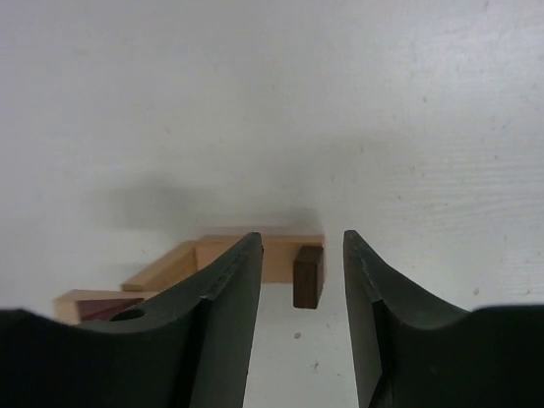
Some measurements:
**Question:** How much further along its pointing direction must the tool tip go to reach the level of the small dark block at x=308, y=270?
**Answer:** 3 centimetres

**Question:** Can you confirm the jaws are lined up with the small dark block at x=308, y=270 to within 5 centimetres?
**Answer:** no

